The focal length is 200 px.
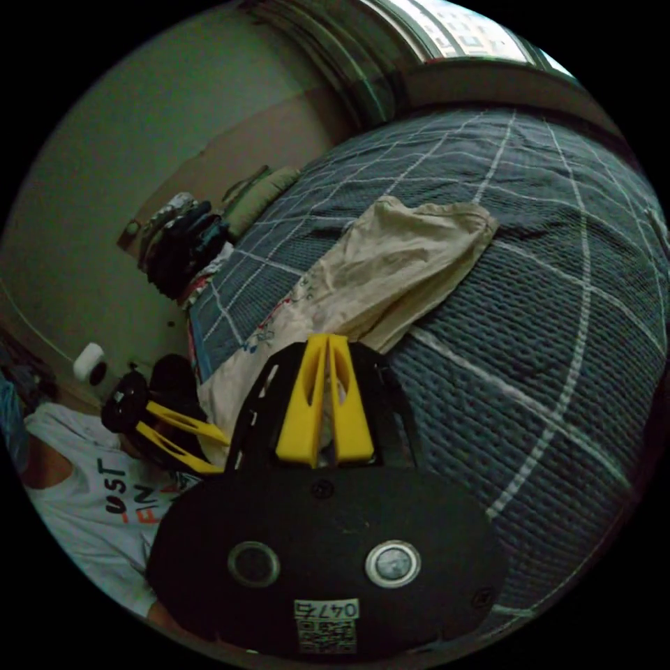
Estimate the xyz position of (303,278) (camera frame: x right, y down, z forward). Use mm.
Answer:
(-58, -105, 325)

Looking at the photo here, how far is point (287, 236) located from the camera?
1.604 feet

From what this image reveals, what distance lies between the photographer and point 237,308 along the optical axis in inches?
17.17

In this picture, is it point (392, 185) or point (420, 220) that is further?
point (392, 185)

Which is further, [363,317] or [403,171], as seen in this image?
[403,171]

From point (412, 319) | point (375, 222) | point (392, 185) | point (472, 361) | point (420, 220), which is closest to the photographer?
point (472, 361)

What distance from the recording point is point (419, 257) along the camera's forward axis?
22.5 cm

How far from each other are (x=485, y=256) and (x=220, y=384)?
1.463 feet

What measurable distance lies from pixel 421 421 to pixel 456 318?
0.115 m

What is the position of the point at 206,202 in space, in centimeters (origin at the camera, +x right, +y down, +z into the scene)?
(-61.8, -64.9, 66.6)

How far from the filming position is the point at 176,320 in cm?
116.4

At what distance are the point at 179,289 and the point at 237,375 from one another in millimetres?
706

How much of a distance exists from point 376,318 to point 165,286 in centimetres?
92.3

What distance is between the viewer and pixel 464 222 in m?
0.208

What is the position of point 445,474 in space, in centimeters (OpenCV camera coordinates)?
(9.5, 11.8, 13.2)

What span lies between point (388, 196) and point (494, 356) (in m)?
0.328

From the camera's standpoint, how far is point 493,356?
0.155 m

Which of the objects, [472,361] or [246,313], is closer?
[472,361]

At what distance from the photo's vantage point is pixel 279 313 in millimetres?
312

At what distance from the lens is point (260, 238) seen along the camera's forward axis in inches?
24.51

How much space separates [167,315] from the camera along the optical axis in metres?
1.117

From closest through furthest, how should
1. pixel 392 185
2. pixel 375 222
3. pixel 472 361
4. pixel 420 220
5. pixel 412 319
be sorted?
pixel 472 361 → pixel 412 319 → pixel 420 220 → pixel 375 222 → pixel 392 185

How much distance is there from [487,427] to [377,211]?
13.99 inches
